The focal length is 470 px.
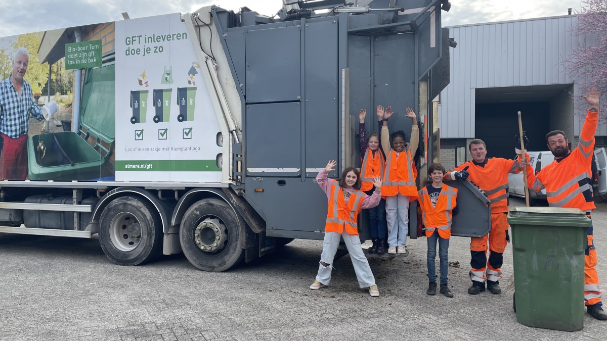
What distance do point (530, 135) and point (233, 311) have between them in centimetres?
2144

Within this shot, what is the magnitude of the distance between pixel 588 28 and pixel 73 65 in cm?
1653

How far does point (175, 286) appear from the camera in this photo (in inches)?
213

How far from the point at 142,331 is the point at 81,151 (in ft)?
11.7

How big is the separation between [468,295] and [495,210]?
0.96 metres

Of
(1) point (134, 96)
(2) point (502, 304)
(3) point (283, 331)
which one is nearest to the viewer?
(3) point (283, 331)

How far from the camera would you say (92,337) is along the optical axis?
384 cm

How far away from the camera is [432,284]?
16.7ft

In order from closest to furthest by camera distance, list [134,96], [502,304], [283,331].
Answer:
[283,331] → [502,304] → [134,96]

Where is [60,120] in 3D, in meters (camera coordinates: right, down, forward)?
(-3.52, -0.72, 6.86)

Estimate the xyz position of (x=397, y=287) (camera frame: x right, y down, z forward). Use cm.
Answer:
(107, 133, 536)

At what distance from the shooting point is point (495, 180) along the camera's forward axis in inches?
202

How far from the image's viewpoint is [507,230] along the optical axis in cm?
511

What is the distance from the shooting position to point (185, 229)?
6.09 m

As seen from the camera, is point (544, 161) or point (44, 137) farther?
point (544, 161)

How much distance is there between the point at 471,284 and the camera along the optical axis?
5.48 meters

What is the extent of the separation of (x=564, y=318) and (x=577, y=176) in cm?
137

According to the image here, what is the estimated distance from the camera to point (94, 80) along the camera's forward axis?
658 centimetres

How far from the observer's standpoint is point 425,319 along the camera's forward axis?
168 inches

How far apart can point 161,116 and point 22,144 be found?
8.54 ft

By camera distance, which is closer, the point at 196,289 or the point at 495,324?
the point at 495,324

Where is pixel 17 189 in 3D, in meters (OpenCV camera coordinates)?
(-4.52, 0.30, 7.48)
